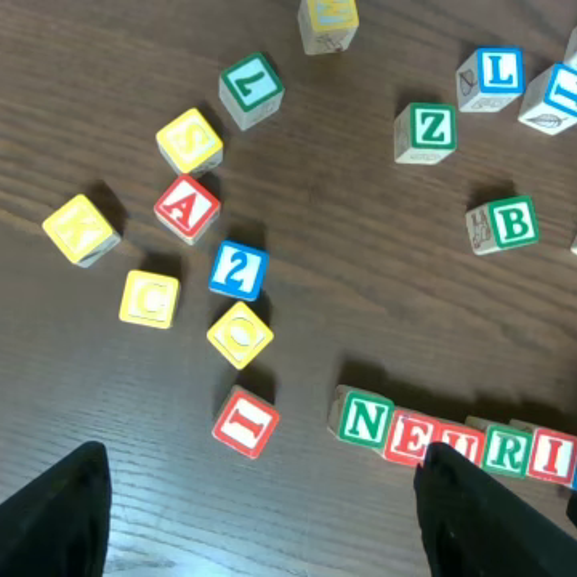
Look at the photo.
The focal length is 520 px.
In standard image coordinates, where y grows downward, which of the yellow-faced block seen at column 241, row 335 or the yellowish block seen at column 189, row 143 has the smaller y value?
the yellowish block
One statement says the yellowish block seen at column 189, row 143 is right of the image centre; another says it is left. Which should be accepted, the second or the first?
the second
